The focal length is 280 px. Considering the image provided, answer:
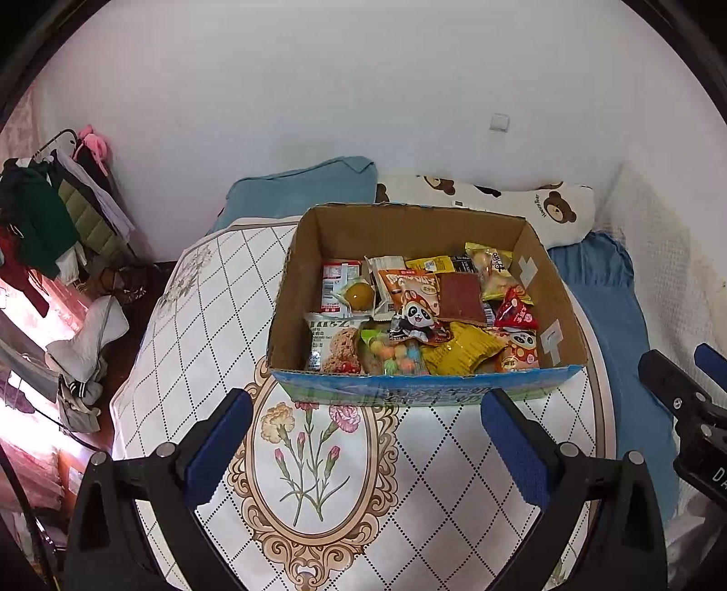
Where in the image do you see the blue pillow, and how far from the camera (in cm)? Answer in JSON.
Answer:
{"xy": [300, 191], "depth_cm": 103.0}

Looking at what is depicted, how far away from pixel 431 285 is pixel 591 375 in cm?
27.4

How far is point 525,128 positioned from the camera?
772mm

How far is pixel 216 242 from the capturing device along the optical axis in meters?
0.462

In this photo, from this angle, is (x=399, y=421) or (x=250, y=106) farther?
(x=250, y=106)

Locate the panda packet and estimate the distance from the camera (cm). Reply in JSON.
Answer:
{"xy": [416, 316], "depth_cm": 30.9}

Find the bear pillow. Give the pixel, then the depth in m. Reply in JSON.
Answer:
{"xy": [523, 200], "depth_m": 0.902}

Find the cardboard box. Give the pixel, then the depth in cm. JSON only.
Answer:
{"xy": [423, 391], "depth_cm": 24.3}

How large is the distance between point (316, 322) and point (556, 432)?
1.096 feet

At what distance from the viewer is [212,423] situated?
8.0 centimetres

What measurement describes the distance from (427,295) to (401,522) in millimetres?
264

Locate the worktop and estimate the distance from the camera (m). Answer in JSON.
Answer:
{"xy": [436, 478], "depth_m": 0.255}

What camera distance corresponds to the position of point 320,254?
1.282 feet

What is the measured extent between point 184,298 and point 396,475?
409mm

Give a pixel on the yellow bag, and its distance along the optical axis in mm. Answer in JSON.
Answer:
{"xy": [459, 352], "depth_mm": 291}

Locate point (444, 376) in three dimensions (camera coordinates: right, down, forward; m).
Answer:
(0.064, 0.055, 0.214)

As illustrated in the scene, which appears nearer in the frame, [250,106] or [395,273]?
[395,273]

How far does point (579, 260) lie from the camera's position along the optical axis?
0.823m

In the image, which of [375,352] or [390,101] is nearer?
[375,352]

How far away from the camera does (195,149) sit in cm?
96.3

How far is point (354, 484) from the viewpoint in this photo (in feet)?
0.832

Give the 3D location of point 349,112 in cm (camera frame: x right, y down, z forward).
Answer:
(-5.6, -73.4, 85.6)

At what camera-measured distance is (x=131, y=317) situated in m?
1.348
